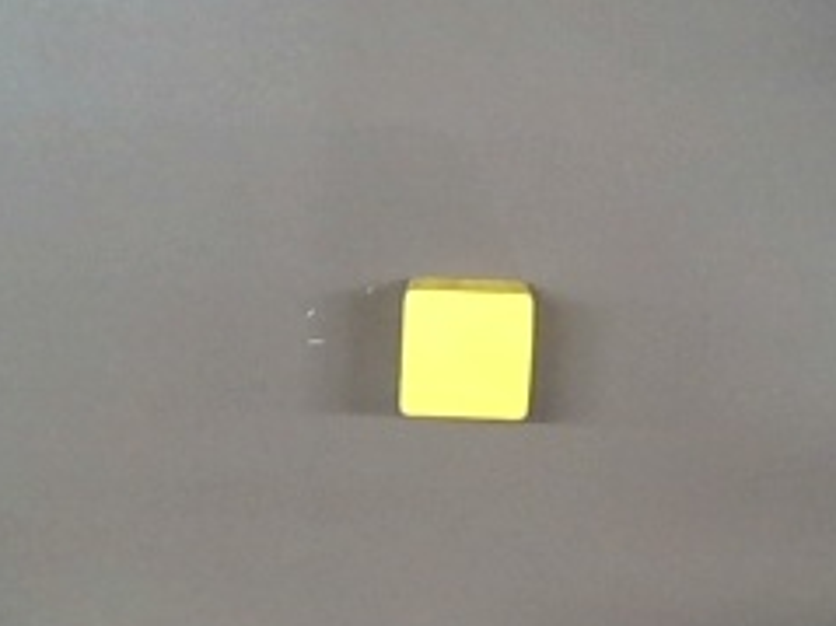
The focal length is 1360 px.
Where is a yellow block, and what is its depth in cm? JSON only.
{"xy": [466, 330], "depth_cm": 50.7}
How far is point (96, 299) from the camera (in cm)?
57.5
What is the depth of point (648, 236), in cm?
56.4
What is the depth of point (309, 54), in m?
0.554
